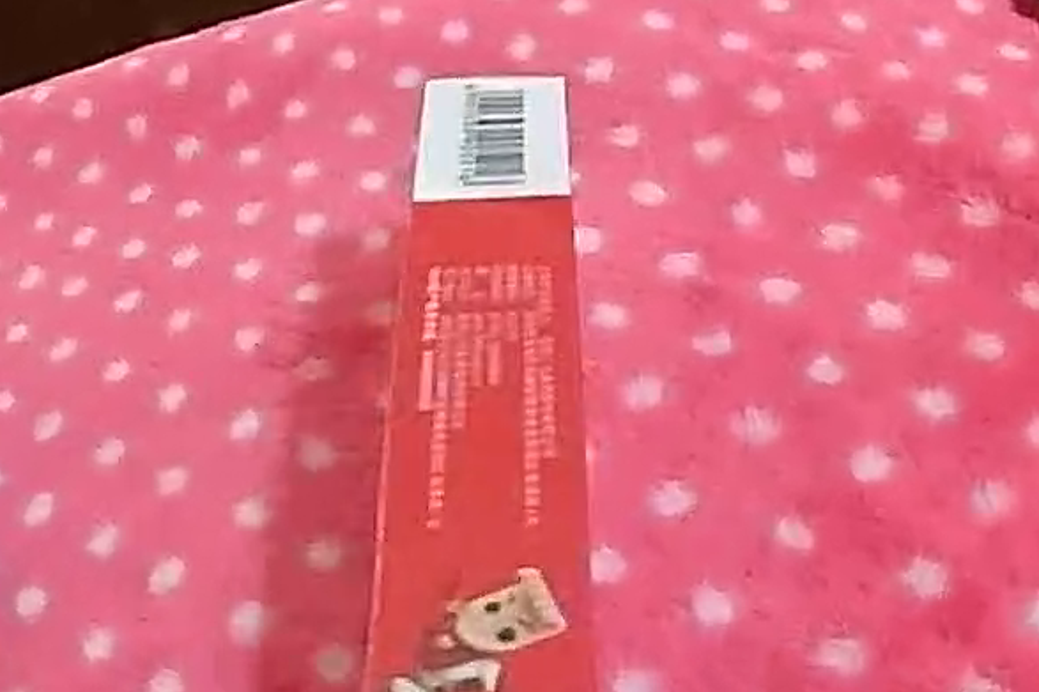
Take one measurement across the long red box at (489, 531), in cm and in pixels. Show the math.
Actual span ≈ 2.3 cm
Opposite edges: (377, 522), (589, 539)
Apparent span = √((589 - 377)² + (539 - 522)²) = 213 px
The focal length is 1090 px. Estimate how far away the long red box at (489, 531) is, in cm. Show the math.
Distance = focal length · actual span / apparent span = 1090 · 2.3 / 213 = 11.8 cm
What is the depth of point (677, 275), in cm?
19.4
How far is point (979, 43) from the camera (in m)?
0.206
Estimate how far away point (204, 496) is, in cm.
18.2
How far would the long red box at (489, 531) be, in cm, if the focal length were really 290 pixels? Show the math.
Distance = focal length · actual span / apparent span = 290 · 2.3 / 213 = 3.1 cm
